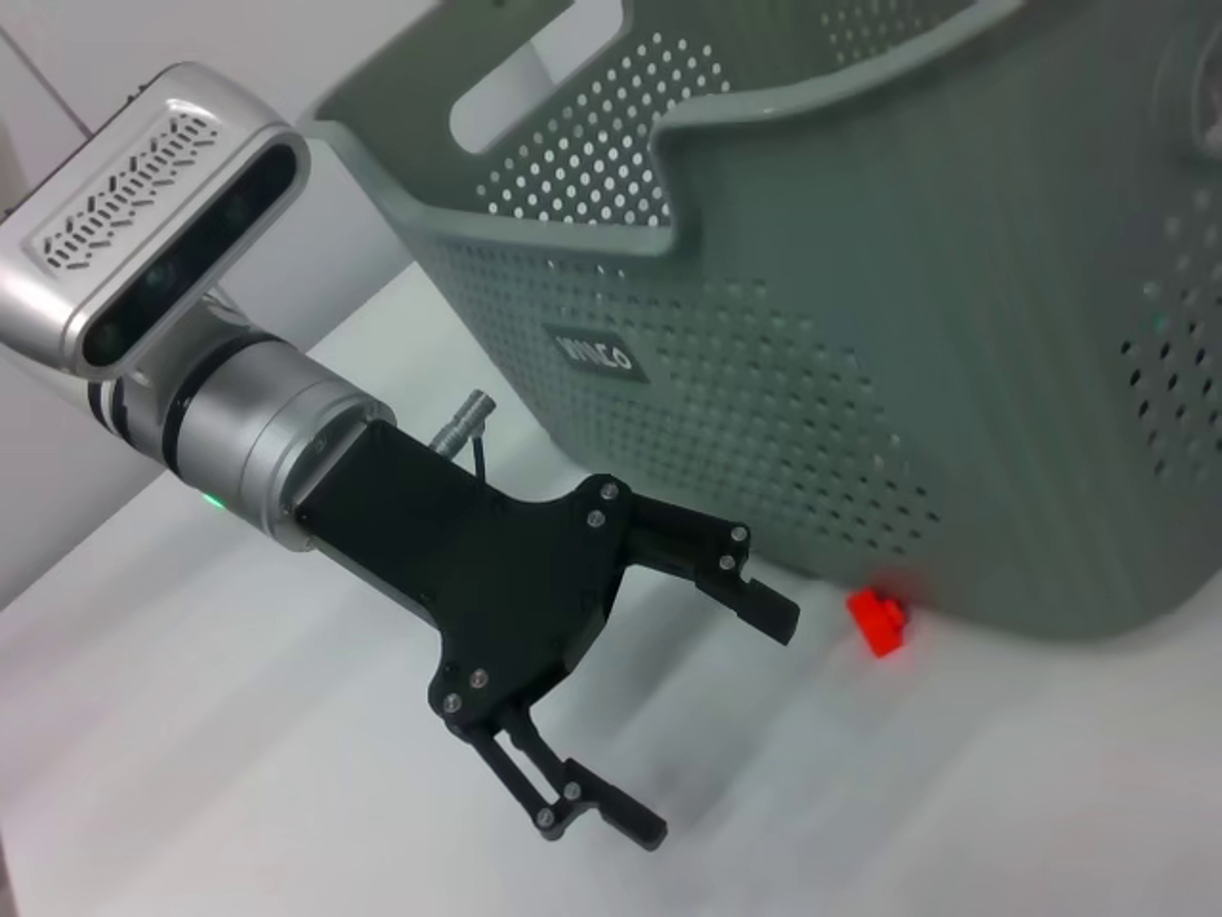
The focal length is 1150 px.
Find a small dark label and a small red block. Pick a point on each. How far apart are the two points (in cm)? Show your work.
Small dark label: pixel (592, 358), depth ≈ 40.7 cm
Small red block: pixel (879, 619), depth ≈ 37.5 cm
Gap in the image plane ≈ 12.8 cm
Depth gap = 40.7 − 37.5 = 3.2 cm
Straight-line distance = √(gap in the image plane² + depth gap²) = √(12.8² + 3.2²) = 13.2 cm
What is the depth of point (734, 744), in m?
0.39
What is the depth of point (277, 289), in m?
0.90
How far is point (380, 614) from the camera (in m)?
0.55
